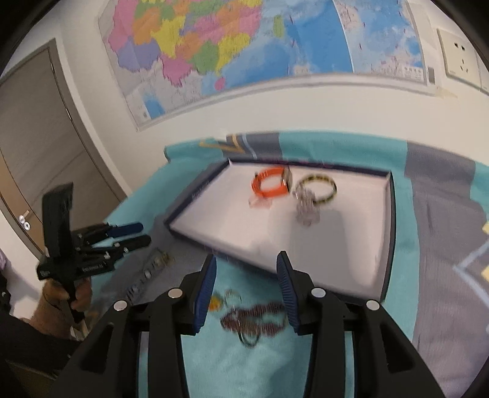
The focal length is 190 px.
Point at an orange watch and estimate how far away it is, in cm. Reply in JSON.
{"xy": [286, 189], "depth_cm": 26.9}
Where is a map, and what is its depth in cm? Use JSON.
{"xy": [223, 55], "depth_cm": 28.7}
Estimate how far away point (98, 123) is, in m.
0.845
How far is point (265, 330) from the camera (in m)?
0.149
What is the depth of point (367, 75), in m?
0.191
